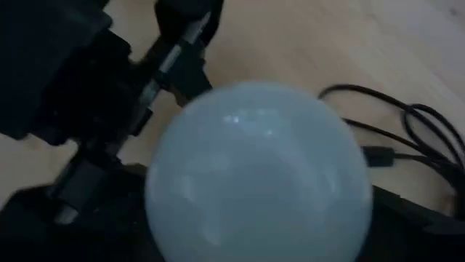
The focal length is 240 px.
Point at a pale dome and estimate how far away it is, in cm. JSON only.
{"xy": [258, 175], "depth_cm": 6.4}
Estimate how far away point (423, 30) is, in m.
0.209
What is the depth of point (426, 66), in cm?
20.6
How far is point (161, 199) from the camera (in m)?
0.067
